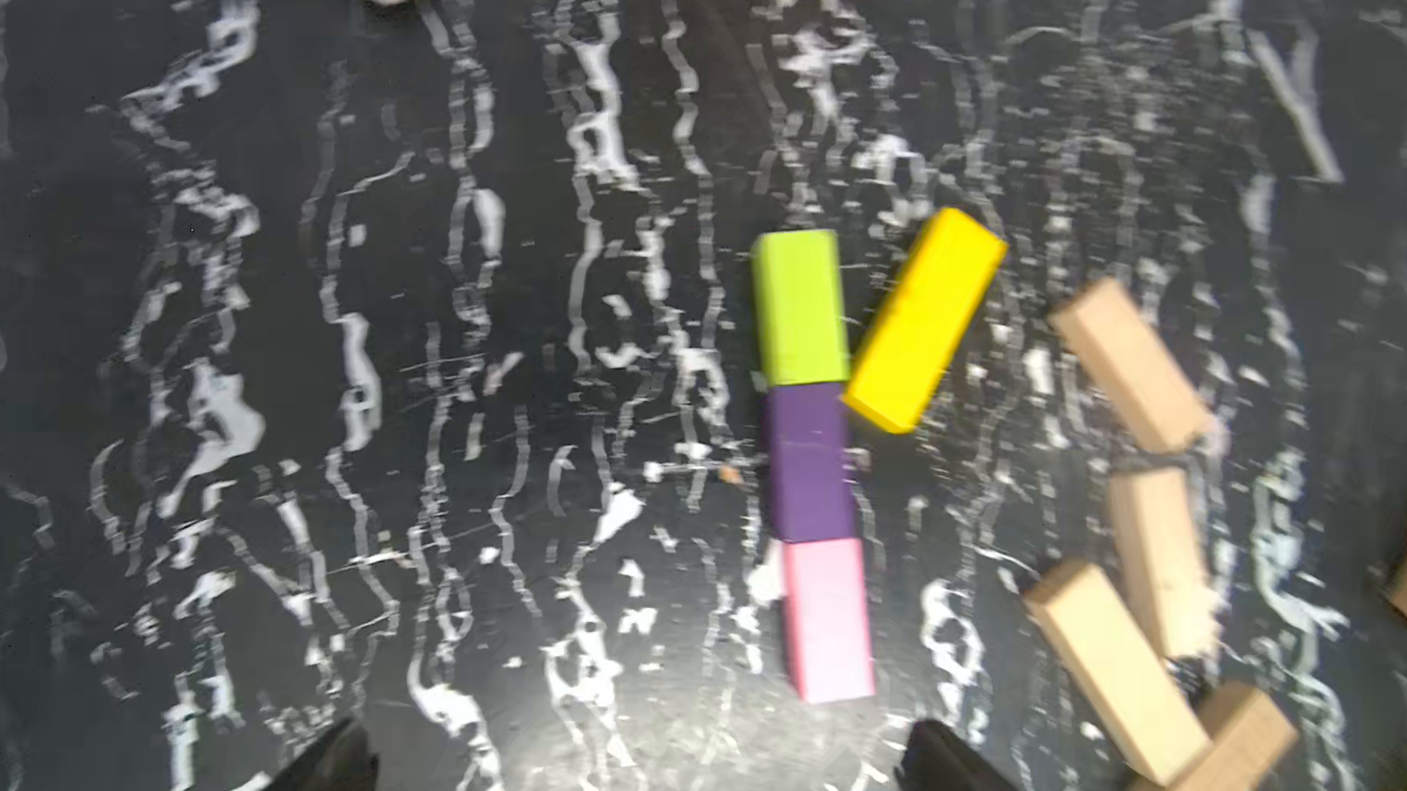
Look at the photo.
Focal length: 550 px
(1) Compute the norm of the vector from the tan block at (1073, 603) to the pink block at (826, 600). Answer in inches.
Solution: 4.3 in
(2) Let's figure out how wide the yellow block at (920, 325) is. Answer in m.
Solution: 0.035 m
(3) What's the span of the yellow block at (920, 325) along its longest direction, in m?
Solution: 0.094 m
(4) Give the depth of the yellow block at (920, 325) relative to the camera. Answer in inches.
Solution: 9.3 in
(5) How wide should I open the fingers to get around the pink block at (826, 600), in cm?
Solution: 3.4 cm
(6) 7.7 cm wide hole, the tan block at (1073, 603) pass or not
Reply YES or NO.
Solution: YES
